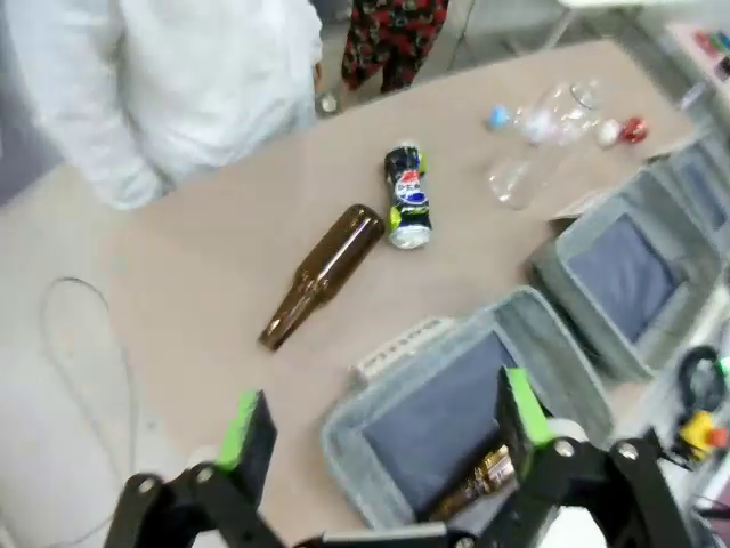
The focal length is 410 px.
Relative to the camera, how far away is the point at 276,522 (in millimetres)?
400

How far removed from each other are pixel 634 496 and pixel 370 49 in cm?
139.5

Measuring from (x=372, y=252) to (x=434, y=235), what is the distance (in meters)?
0.087

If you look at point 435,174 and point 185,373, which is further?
point 435,174

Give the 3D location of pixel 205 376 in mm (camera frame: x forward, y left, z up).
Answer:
(441, 182, -109)

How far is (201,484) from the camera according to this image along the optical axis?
0.302 ft

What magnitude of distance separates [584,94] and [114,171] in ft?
1.861

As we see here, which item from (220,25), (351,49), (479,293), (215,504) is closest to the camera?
(215,504)

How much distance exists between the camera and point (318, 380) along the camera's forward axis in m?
0.457

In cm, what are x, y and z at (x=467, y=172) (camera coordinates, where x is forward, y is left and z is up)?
(57.6, -14.8, 15.6)

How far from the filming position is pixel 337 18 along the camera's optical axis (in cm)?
160.0

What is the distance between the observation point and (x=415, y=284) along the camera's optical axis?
0.510 meters

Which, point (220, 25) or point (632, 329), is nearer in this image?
point (220, 25)

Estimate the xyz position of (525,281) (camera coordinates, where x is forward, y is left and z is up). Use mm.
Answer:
(533, -217, -1)

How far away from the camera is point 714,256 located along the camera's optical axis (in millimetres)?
487

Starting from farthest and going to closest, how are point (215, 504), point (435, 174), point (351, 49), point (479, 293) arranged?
point (351, 49)
point (435, 174)
point (479, 293)
point (215, 504)

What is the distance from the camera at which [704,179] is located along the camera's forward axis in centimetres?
67.8

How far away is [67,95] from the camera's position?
0.332 meters

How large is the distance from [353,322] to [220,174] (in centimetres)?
26.7

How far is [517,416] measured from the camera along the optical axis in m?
0.112

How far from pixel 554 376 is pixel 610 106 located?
0.589 m

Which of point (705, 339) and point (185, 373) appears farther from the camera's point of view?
point (705, 339)

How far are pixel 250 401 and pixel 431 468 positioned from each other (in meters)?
0.375
